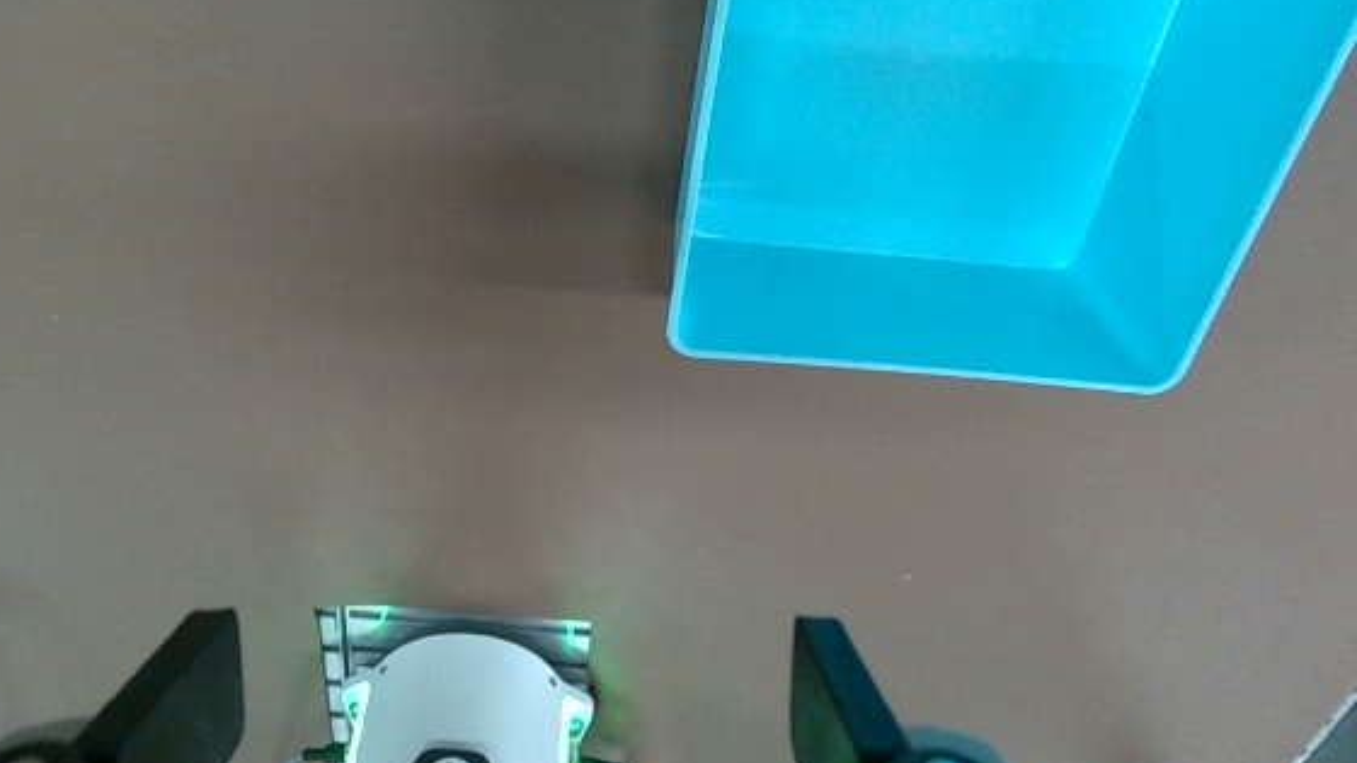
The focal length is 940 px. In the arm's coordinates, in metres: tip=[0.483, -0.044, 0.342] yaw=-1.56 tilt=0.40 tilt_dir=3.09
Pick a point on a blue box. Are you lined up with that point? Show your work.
Blue box: pixel (1031, 18)
Where the gripper would land: (572, 81)
Offset right in the image ≈ 0.217 m
Offset up in the image ≈ 0.030 m
Image right, in the arm's axes = (cos(yaw), sin(yaw)) = (cos(-1.56), sin(-1.56)) = (0.011, -1.000)
Image up, in the arm's axes = (-sin(yaw), cos(yaw)) = (1.000, 0.011)
Move = offset right × image right + offset up × image up = 0.217 × (0.011, -1.000) + 0.030 × (1.000, 0.011) = (0.032, -0.217) m
Target = tip + move = (0.483, -0.044) + (0.032, -0.217) = (0.515, -0.261) m
Distance to move = √(0.032² + (-0.217)²) = 0.219 m
Lined up (within 0.02 m)? 0.219 ≥ 0.02, so no
